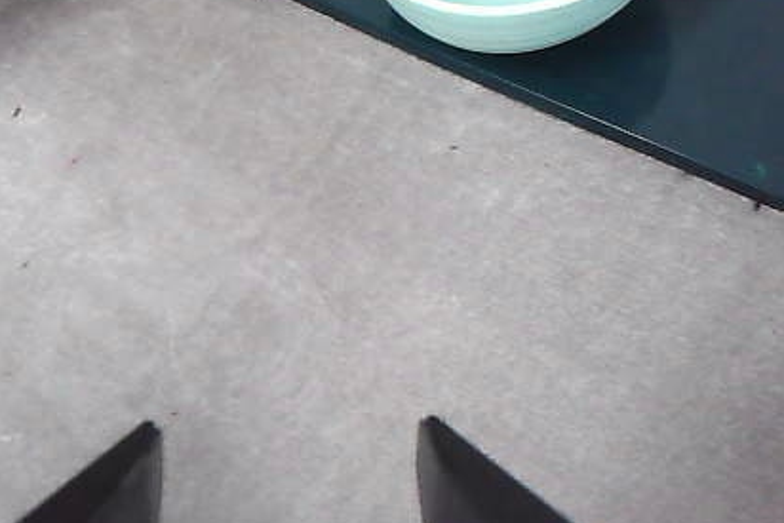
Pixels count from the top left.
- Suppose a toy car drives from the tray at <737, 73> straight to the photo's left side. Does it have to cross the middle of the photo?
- yes
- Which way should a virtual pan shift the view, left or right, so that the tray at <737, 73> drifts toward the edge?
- left
